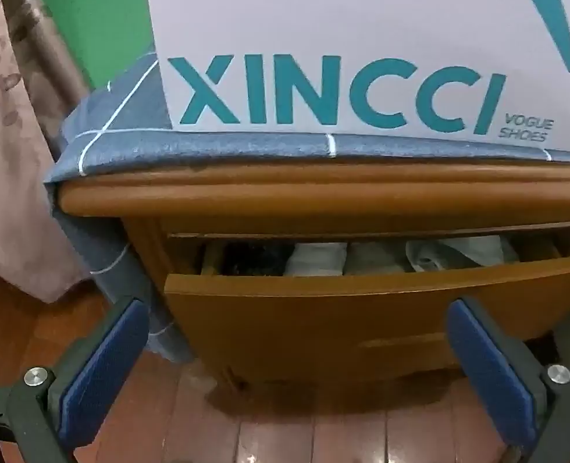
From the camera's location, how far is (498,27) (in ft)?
0.433

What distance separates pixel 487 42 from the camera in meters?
0.140

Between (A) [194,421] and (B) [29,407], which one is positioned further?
(A) [194,421]

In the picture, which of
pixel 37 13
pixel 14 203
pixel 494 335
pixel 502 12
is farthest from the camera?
pixel 14 203

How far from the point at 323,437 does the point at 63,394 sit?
510 millimetres

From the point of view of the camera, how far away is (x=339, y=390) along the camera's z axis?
0.531 m

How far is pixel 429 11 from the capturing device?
0.135 meters

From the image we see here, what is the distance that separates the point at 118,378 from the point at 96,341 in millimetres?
13

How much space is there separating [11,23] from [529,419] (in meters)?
0.671

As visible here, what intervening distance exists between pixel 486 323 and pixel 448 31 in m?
0.135

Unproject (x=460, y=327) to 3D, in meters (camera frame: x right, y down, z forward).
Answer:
(0.053, 0.031, 0.098)

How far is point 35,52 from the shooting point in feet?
1.287

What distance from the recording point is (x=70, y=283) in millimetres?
570

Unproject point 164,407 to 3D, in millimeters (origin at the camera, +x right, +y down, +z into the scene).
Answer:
(-196, 291, 514)

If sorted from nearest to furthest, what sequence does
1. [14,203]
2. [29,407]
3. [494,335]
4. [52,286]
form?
[29,407]
[494,335]
[14,203]
[52,286]

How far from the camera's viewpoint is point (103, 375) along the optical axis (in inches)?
3.14

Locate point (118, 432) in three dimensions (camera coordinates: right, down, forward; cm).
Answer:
(-27.3, 33.7, 47.8)

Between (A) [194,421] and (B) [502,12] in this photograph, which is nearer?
(B) [502,12]

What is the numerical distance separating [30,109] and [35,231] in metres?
0.197

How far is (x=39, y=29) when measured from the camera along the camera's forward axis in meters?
0.378

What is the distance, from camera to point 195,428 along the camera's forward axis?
494mm

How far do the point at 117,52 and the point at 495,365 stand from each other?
71.6cm
